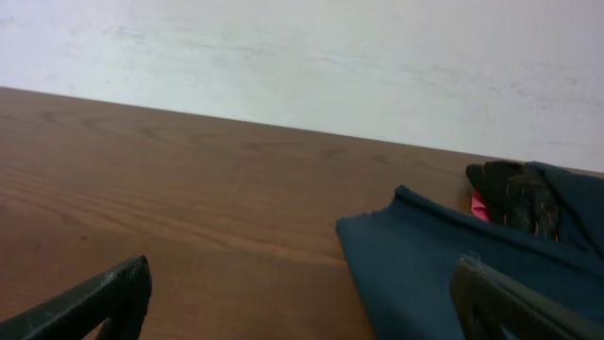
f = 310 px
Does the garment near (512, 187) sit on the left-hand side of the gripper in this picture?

no

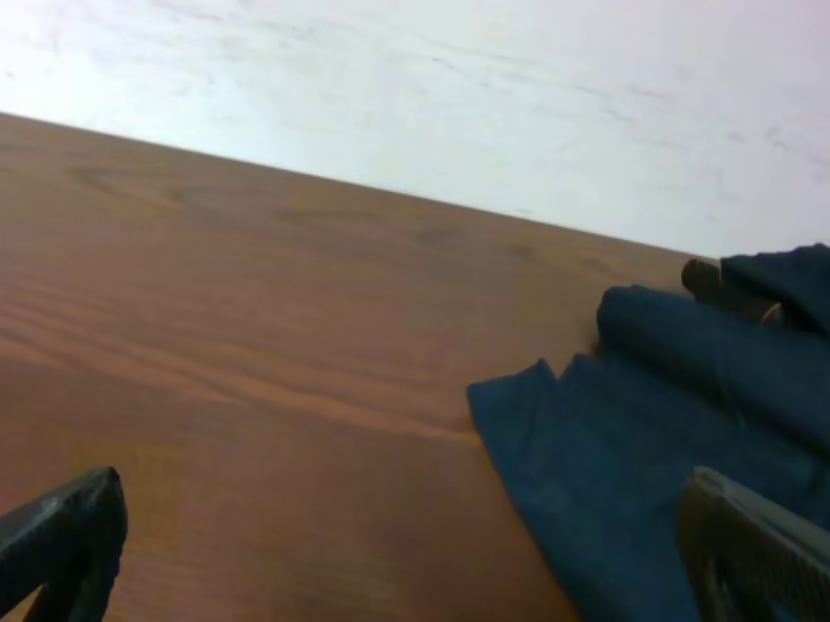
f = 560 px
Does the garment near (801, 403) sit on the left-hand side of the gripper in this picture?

no

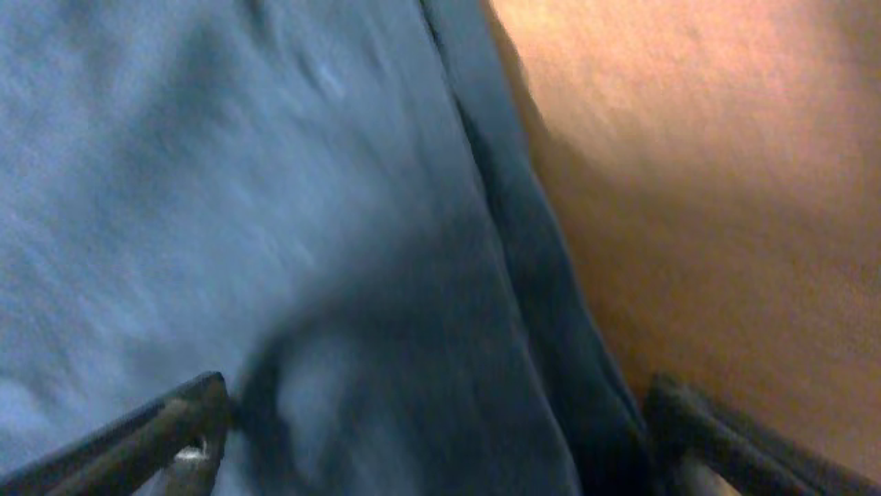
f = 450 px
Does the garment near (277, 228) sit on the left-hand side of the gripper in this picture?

yes

